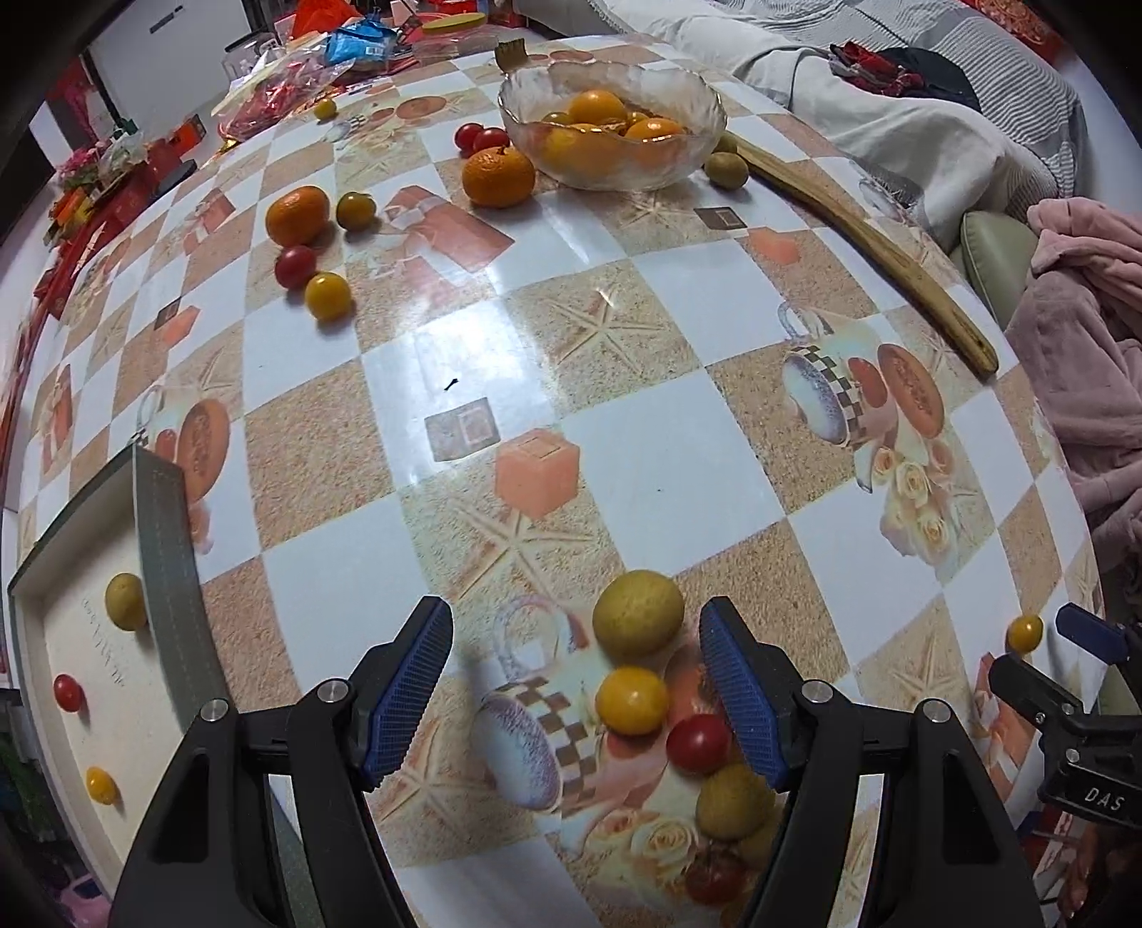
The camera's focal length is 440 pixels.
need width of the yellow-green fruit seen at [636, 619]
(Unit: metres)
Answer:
Roughly 0.027 metres.
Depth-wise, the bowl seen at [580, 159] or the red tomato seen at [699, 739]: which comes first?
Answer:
The red tomato is closer.
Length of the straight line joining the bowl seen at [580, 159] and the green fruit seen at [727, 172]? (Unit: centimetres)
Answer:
Approximately 9.2 centimetres.
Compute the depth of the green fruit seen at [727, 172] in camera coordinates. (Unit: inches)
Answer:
Close to 7.5 inches.
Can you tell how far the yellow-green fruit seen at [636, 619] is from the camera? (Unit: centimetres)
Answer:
Estimated at 11.7 centimetres.
